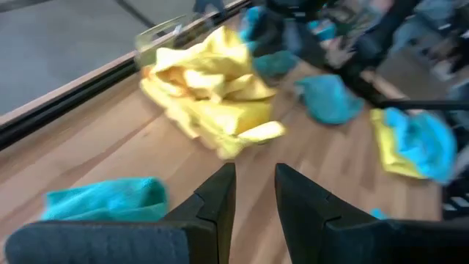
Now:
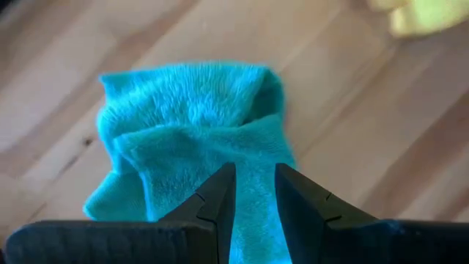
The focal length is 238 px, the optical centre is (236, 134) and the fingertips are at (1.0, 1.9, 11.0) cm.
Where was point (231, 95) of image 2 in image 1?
[133, 193]
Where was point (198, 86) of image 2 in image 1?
[114, 190]
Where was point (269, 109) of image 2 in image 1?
[158, 200]
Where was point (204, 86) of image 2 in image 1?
[118, 190]
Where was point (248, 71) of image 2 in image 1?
[143, 180]
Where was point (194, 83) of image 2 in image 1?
[112, 189]
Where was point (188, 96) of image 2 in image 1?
[108, 196]
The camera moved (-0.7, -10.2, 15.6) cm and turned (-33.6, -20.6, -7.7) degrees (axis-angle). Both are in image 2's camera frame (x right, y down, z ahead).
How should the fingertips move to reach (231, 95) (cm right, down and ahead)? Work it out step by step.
Match in image 1: (133, 193)
Lens distortion: small
Corrected for the turn = (133, 193) rotated by (33.6, 20.6, 7.7) degrees = (227, 40)
Disparity in y = 40 - 95 = -55 px
Pixels from centre = 40 - 134 = -94 px
Depth = (focal length * move down - pixels from centre * move ahead) / disparity = (238 * (-10.2) - (-94) * 15.6) / (-55) = (-2427.6 - (-1466.4)) / (-55) = -961.2 / (-55) = 17.5 cm
Right of the camera = (x - centre x) * depth / focal length = (231 - 236) * 17.5 / 238 = -0.4 cm
Down from the camera = (y - centre y) * depth / focal length = (95 - 134) * 17.5 / 238 = -2.9 cm
Offset = (right, down, depth) - fingertips = (-0.4, -2.9, 17.5) - (1.0, 1.9, 11.0) = (-1.4, -4.8, 6.5) cm
If I closed now, would that point be between the fingertips? no
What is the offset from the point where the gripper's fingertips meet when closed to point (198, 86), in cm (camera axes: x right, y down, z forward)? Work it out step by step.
Match in image 1: (114, 190)
Lens distortion: small
Corrected for the turn = (114, 190) rotated by (33.6, 20.6, 7.7) degrees = (211, 35)
Disparity in y = 35 - 86 = -51 px
Pixels from centre = 35 - 134 = -99 px
Depth = (focal length * move down - pixels from centre * move ahead) / disparity = (238 * (-10.2) - (-99) * 15.6) / (-51) = (-2427.6 - (-1544.4)) / (-51) = -883.2 / (-51) = 17.3 cm
Right of the camera = (x - centre x) * depth / focal length = (198 - 236) * 17.3 / 238 = -2.8 cm
Down from the camera = (y - centre y) * depth / focal length = (86 - 134) * 17.3 / 238 = -3.5 cm
Offset = (right, down, depth) - fingertips = (-2.8, -3.5, 17.3) - (1.0, 1.9, 11.0) = (-3.8, -5.4, 6.3) cm
If I closed now, would that point be between the fingertips? no
